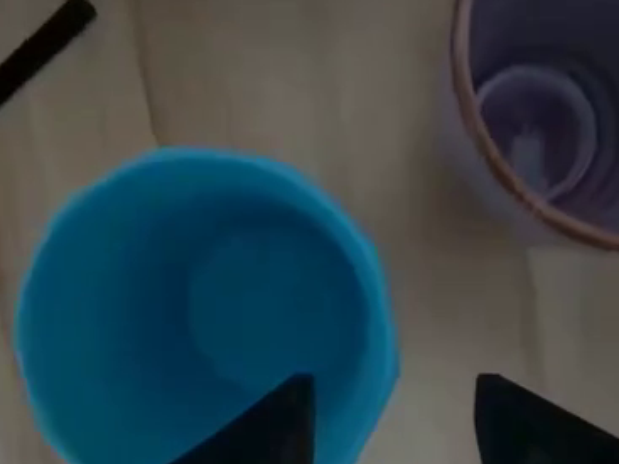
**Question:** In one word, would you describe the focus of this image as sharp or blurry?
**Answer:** Blurry

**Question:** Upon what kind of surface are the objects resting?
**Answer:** A light wooden surface

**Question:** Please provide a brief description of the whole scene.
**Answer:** The image is a view from above of a bright blue, round, open container beside a purple cup-like container with a brownish rim, both on pale wood. Part of a thin, dark, stick-like object is visible at the upper left. Two dark gripper fingers extend into view from the bottom edge.

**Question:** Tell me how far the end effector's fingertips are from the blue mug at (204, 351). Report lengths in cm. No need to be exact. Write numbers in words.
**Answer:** Twelve centimetres.

